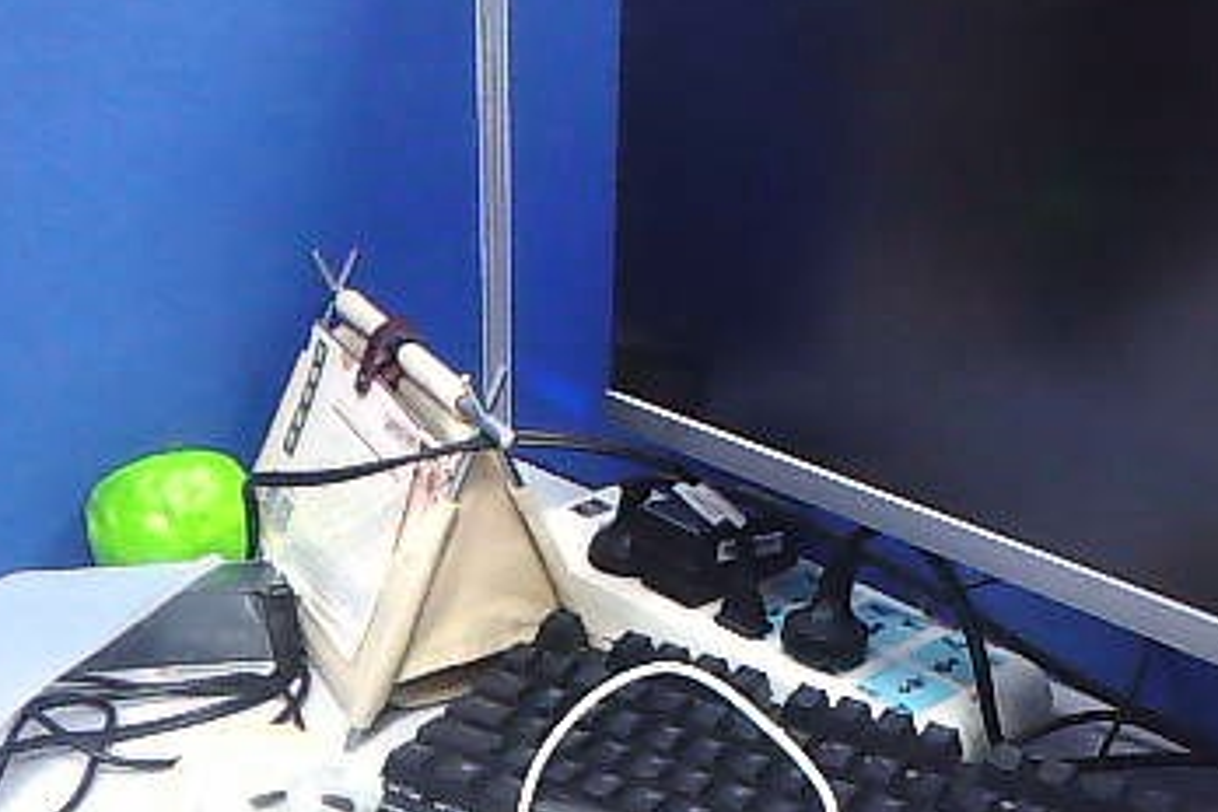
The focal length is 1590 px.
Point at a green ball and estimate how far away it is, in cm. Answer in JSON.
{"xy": [166, 505], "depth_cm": 74.4}
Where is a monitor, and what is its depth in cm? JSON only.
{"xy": [1184, 145], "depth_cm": 47.4}
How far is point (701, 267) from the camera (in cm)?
62.5
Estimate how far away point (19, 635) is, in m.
0.672
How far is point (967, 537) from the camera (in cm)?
57.5
